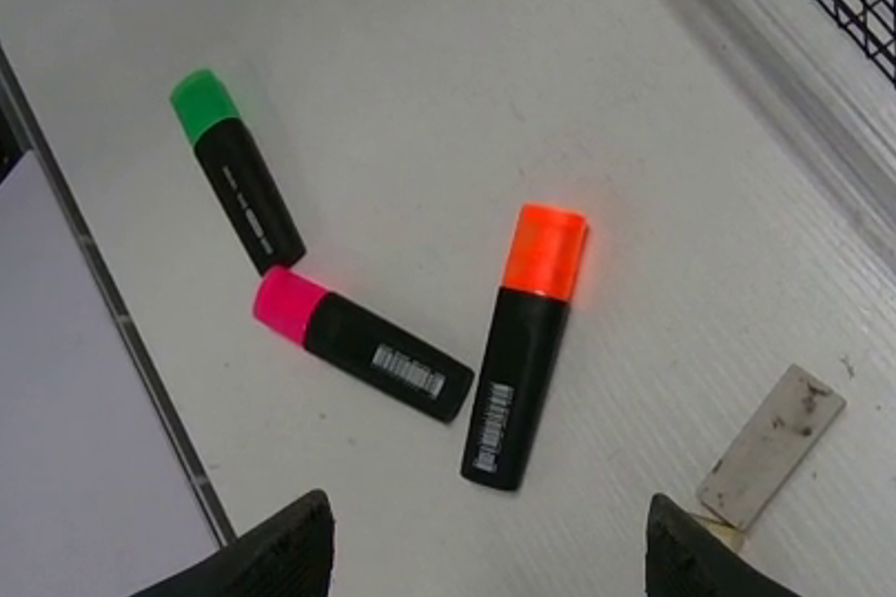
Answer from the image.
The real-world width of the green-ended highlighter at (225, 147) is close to 2.6 centimeters.
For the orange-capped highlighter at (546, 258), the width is 2.6 centimeters.
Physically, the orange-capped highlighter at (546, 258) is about 10.3 centimeters in length.
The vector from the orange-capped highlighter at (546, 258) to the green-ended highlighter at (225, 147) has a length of 17.0 centimeters.
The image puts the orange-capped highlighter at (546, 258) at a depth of 31.6 centimeters.
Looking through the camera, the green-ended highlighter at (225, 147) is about 38.6 centimeters away.
